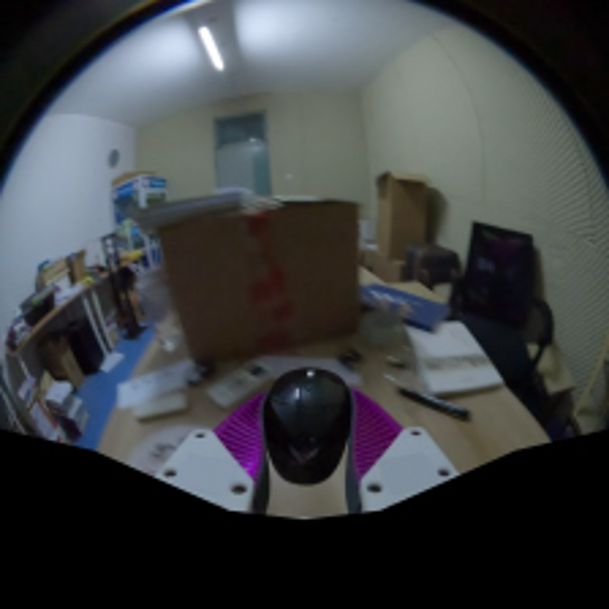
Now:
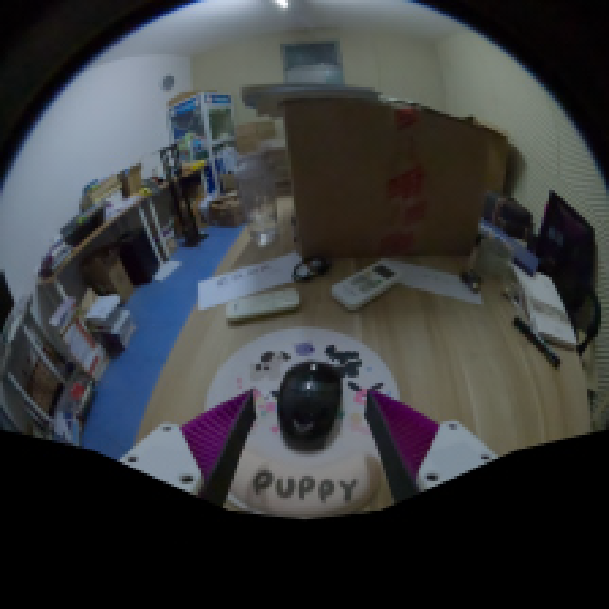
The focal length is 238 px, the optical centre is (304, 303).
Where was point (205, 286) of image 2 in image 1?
[122, 388]
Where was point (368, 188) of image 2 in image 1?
[233, 298]
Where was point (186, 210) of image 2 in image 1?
[125, 302]
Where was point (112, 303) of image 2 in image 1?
[66, 389]
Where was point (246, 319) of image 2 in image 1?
[149, 418]
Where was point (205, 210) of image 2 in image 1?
[143, 303]
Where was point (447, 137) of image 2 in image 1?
[304, 227]
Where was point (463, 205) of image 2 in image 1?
[335, 289]
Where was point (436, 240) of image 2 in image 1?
[313, 329]
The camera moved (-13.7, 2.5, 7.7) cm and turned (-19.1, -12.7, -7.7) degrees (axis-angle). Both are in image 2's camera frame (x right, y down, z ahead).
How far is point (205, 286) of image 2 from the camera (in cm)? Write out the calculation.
Match in image 1: (122, 388)
Lens distortion: too large to triangulate
Depth: about 45.1 cm
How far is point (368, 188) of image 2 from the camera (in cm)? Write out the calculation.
Match in image 1: (233, 298)
Lens distortion: too large to triangulate
Depth: about 37.1 cm
